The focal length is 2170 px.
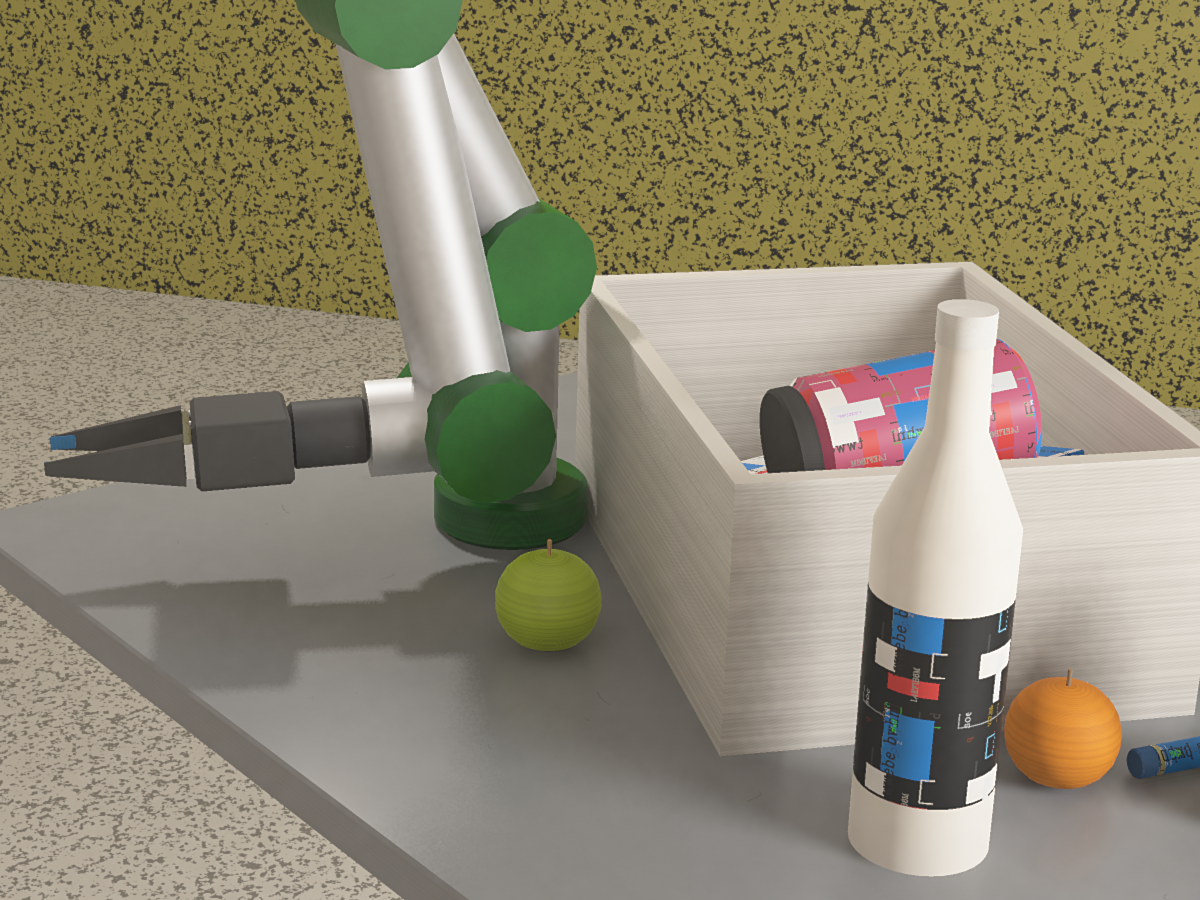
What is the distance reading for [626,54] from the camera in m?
3.93

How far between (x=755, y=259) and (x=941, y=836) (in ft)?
9.60

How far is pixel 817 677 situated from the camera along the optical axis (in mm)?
1249

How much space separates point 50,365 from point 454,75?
105.73 inches

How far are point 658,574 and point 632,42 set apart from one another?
267.6 cm

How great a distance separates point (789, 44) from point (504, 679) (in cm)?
268.8

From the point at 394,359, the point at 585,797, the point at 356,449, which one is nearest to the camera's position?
the point at 585,797

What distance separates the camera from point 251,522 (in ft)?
5.09

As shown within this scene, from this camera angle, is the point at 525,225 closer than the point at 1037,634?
No

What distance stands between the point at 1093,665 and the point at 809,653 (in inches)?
7.09

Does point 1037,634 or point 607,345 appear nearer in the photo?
point 1037,634

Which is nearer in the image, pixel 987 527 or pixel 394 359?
pixel 987 527

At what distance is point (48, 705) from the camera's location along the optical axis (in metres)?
2.73

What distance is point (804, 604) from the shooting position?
1.23 metres

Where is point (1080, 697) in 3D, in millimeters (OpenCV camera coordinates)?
(268, 138, 1209)

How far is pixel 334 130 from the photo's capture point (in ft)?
13.56

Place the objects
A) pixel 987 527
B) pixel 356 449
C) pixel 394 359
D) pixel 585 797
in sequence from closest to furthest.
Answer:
pixel 987 527 → pixel 585 797 → pixel 356 449 → pixel 394 359

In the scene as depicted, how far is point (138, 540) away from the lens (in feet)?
4.97

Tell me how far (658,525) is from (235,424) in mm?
276

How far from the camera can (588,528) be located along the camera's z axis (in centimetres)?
155.9

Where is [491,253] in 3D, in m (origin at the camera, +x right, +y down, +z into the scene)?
(-0.072, -0.130, 1.436)

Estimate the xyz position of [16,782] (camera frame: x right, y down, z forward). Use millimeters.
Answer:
(-687, 391, 2550)

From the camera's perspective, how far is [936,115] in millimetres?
3827
